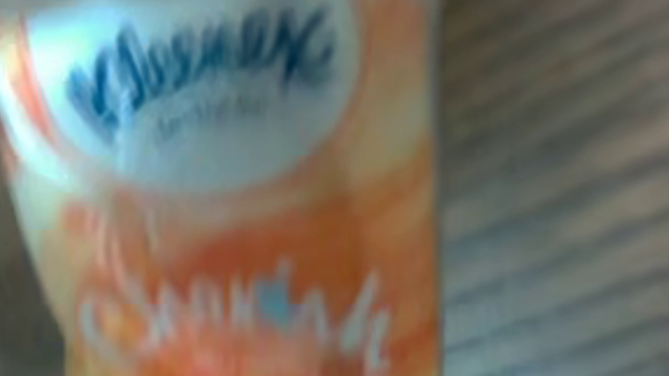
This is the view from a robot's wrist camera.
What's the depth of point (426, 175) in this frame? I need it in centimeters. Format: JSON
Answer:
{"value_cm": 9.7}
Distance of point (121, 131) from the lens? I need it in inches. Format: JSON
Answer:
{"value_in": 3.5}
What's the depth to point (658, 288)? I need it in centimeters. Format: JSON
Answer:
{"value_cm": 12.9}
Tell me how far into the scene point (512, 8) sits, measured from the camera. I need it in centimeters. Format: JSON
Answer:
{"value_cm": 11.1}
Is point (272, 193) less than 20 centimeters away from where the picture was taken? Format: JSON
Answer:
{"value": true}
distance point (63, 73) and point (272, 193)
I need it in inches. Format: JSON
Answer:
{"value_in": 1.1}
